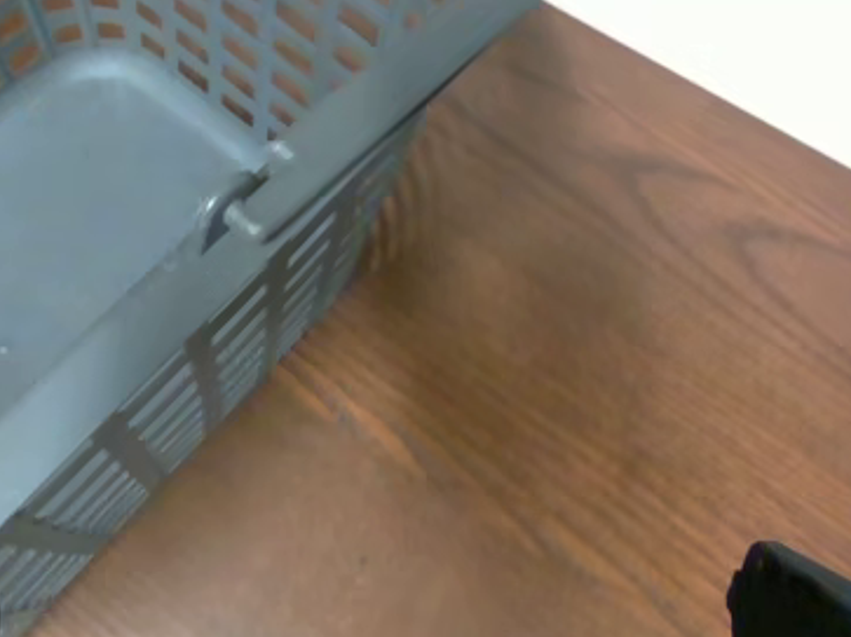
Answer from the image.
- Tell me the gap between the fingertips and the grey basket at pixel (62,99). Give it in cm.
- The grey basket at pixel (62,99) is 44.2 centimetres away.
